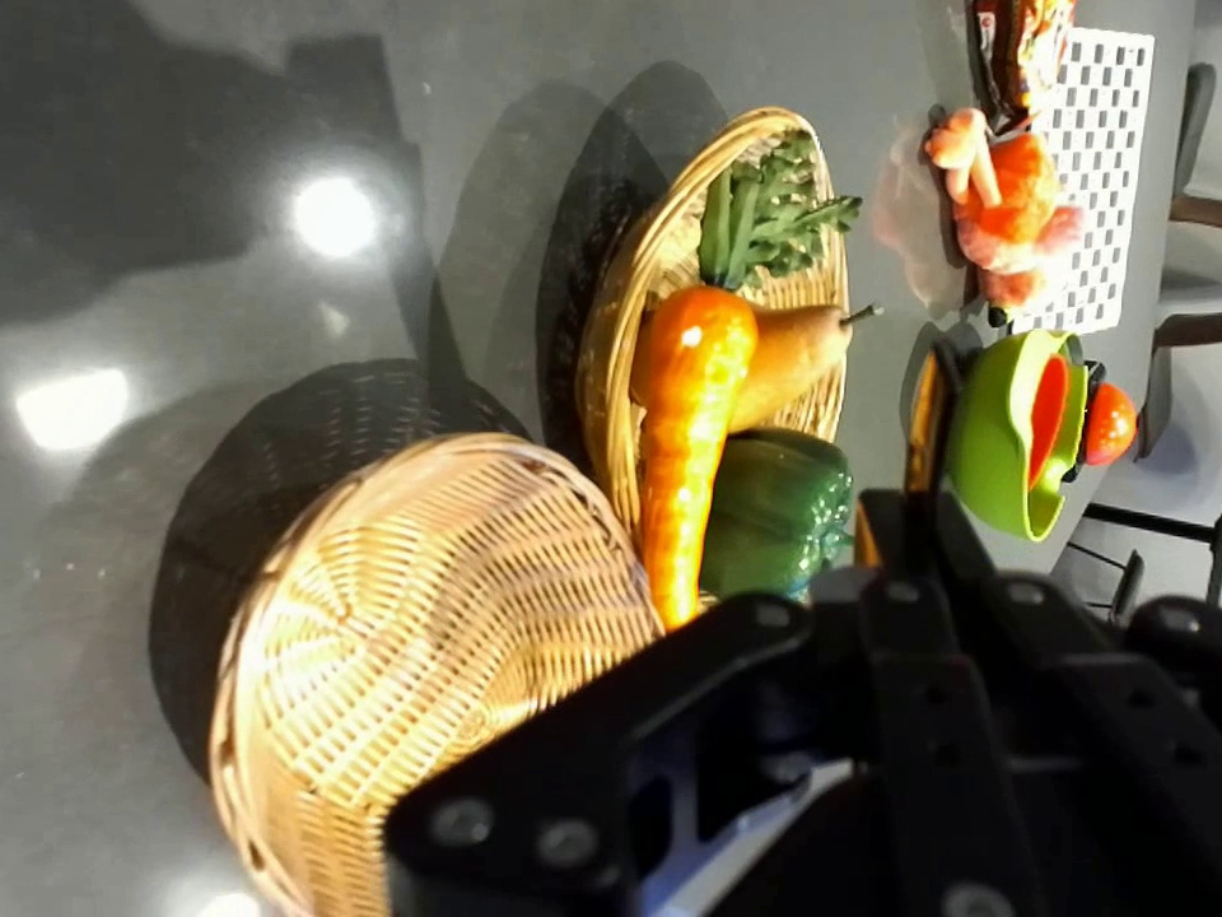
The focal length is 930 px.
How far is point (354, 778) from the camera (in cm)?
31.5
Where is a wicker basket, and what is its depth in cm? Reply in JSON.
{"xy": [448, 596], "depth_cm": 34.4}
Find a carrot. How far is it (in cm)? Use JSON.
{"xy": [698, 341], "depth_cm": 34.1}
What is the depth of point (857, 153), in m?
0.588
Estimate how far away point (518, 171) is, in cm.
35.2
